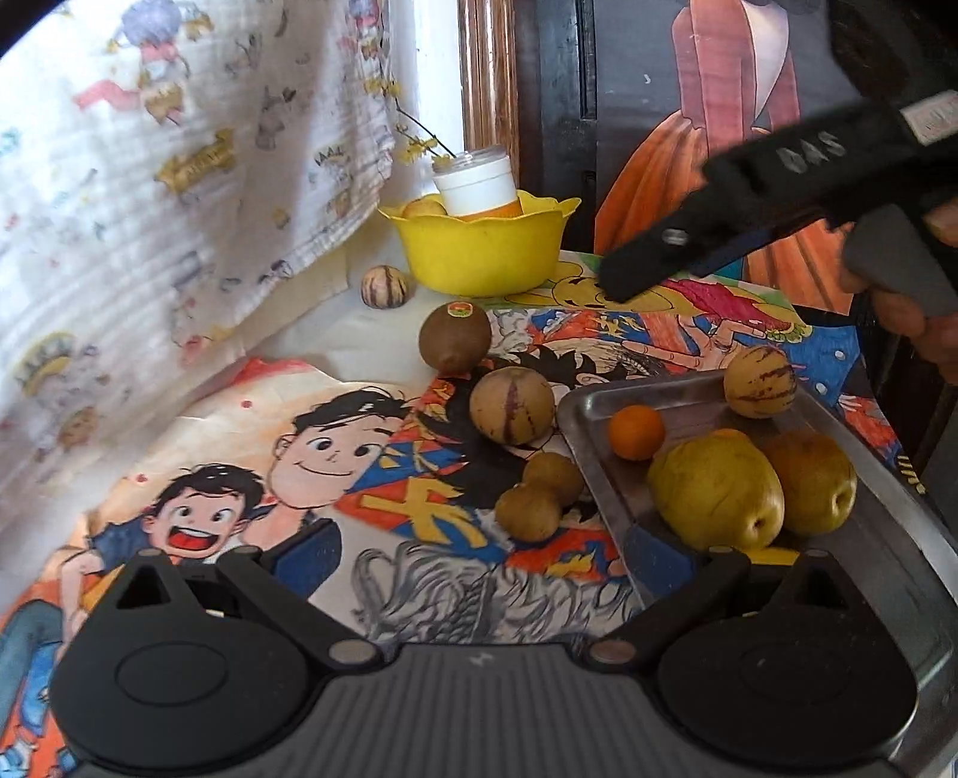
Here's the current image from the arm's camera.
Query: Trimming the image upward from its lower edge, which of the kiwi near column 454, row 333 or the big yellow fruit near column 717, row 490 is the last to be trimmed off?
Result: The kiwi.
Query: To push the big yellow fruit near column 717, row 490 toward the kiwi, should I put my hand on the left or right side of the big yellow fruit near column 717, row 490, as seen from the camera?
Result: Right.
Query: Viewing this photo on a small screen that starts at the top and scrolls down, which of the kiwi or the big yellow fruit near column 717, row 490 comes into view last?
Result: The big yellow fruit.
Query: Which direction would be a mistaken instruction for sliding from the big yellow fruit near column 717, row 490 over to the kiwi in this image, left or right?
Result: Right.
Query: Of the statements the kiwi is nearer or the big yellow fruit near column 717, row 490 is nearer, regarding closeness to the lens, which one is an error?
Result: The kiwi is nearer.
Query: Would the test x > width / 2 evaluate to true for the small striped fruit near column 760, row 376?
Result: Yes.
